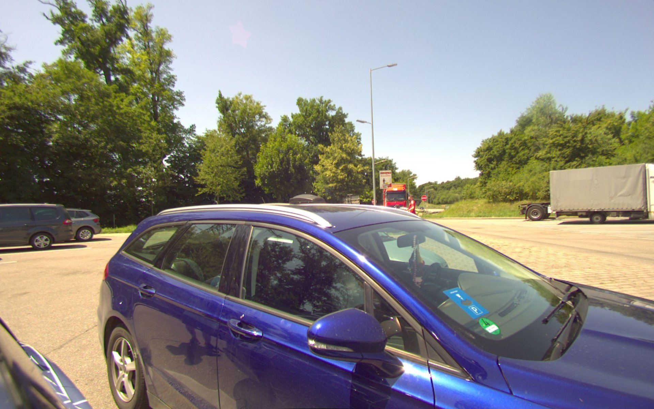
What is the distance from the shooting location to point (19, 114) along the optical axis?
21.0m

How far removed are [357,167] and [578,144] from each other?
85.5 ft

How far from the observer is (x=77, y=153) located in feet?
81.6

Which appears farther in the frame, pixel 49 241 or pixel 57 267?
pixel 49 241

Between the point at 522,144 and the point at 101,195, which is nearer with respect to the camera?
the point at 101,195

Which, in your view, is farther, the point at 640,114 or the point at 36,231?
the point at 640,114

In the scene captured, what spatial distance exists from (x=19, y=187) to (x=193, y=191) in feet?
56.3

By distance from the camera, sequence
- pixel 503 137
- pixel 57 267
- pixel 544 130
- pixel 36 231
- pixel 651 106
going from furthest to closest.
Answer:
pixel 503 137 > pixel 544 130 > pixel 651 106 > pixel 36 231 > pixel 57 267

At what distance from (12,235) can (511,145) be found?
162 ft

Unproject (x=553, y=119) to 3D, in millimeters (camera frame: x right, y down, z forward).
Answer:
(28486, -9992, 41760)

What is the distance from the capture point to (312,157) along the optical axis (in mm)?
68870

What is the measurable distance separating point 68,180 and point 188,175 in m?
12.2

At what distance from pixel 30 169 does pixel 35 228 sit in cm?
1359

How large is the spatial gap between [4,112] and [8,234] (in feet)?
45.7

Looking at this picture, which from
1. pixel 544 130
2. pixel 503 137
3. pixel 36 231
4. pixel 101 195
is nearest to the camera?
pixel 36 231

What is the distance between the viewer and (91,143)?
25.1 meters

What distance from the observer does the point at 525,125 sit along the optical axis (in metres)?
48.7

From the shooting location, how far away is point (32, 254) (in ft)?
39.0

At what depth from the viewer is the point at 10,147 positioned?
21.5 meters

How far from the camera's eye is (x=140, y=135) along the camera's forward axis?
31.1 m

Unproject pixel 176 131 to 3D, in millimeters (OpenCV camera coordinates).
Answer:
(-15811, -7619, 36908)

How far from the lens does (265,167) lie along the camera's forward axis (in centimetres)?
3469

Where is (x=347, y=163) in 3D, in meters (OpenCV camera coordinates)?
(1.85, -2.82, 24.39)
